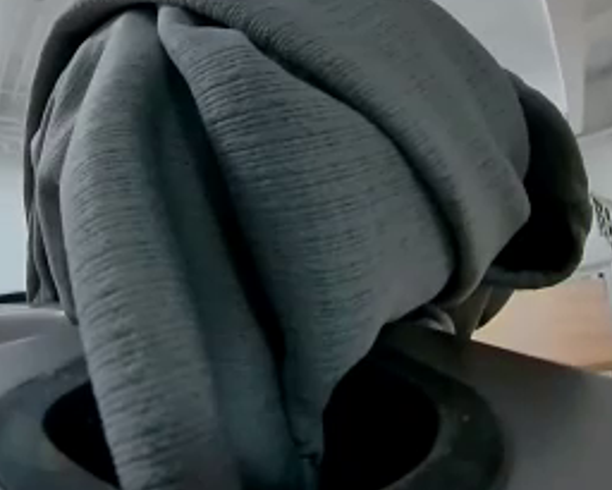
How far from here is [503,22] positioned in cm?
402.2

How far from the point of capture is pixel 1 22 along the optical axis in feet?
6.872

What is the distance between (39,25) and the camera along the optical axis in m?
2.254

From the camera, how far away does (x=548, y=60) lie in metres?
3.875

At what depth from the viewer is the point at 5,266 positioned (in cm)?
397.8
